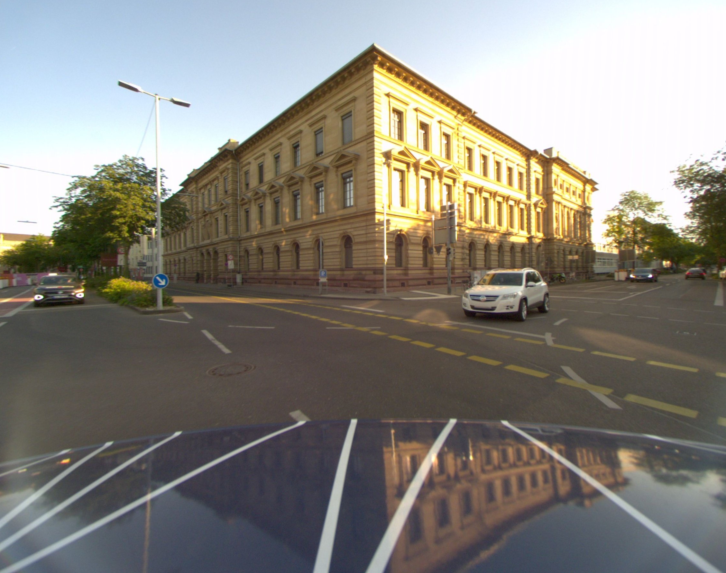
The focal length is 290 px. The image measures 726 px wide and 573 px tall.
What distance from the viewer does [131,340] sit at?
7.33 m

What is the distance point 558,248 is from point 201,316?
44.2 meters

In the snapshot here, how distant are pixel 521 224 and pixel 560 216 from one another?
9.98 metres

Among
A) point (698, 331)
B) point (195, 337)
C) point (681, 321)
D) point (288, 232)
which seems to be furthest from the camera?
point (288, 232)

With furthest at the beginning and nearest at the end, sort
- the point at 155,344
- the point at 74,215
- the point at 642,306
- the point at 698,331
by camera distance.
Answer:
the point at 74,215 > the point at 642,306 > the point at 698,331 > the point at 155,344

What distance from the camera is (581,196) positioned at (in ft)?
160

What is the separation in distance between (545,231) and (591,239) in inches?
717

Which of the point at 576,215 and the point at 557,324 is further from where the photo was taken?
the point at 576,215

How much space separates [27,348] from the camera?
6.55 m

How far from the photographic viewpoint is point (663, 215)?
48.2m

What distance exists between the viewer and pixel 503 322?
9591 millimetres

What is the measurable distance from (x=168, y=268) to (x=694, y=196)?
266ft

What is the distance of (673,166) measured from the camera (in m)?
30.6

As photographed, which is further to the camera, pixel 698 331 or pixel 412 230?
pixel 412 230

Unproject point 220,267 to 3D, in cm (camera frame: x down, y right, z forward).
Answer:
(-252, -1867, 3753)

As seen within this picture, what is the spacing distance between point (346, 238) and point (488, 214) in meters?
17.4

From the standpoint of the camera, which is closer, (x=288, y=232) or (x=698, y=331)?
(x=698, y=331)

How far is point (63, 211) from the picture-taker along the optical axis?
21681 millimetres

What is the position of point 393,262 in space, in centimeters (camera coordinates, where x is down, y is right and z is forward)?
(-174, 214, 2107)

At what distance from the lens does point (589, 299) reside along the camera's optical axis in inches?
627

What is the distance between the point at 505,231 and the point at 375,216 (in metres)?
19.3

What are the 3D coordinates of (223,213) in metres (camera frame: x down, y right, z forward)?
(-9.27, -17.83, 36.31)

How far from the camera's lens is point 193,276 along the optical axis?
148 feet
